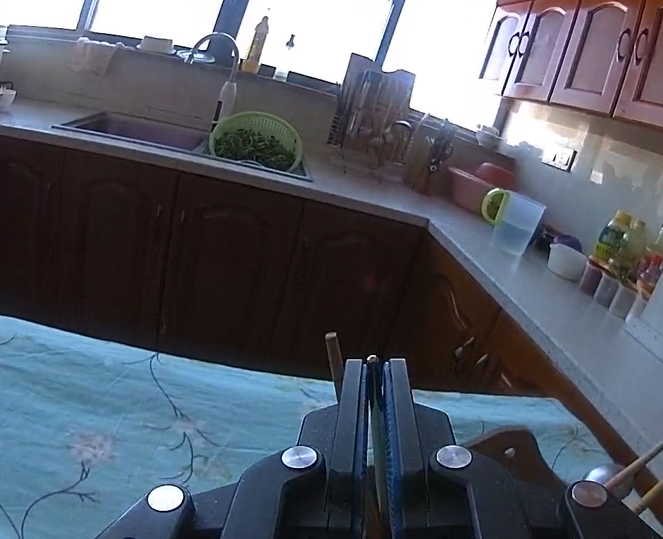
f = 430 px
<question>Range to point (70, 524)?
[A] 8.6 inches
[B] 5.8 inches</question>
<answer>A</answer>
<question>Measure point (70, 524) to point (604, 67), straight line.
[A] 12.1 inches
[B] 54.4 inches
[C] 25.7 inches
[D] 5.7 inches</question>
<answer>B</answer>
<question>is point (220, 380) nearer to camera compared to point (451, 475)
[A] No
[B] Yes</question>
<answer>A</answer>
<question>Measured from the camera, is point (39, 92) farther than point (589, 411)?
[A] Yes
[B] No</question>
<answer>A</answer>
